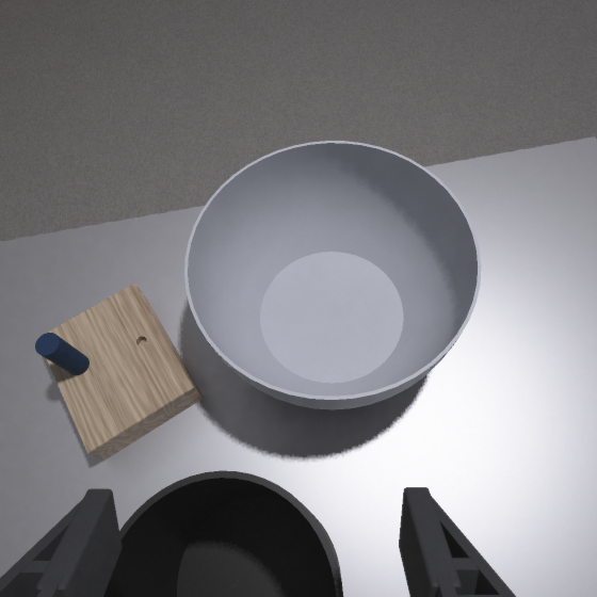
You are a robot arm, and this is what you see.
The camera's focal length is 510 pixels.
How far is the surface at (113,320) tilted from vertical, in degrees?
90 deg
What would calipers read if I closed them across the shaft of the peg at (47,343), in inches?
0.5 inches
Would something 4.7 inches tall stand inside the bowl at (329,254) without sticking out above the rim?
no
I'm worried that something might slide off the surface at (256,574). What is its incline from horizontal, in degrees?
0 deg
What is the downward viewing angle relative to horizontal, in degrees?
64 deg
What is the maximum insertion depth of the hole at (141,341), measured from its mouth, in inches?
0.2 inches
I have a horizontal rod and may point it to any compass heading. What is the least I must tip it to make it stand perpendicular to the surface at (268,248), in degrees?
33 deg
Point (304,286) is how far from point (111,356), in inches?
5.4 inches
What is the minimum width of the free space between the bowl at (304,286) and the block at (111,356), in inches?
1.2 inches
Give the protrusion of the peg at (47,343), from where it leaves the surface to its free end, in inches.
1.5 inches
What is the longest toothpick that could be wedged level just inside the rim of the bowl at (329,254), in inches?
6.2 inches
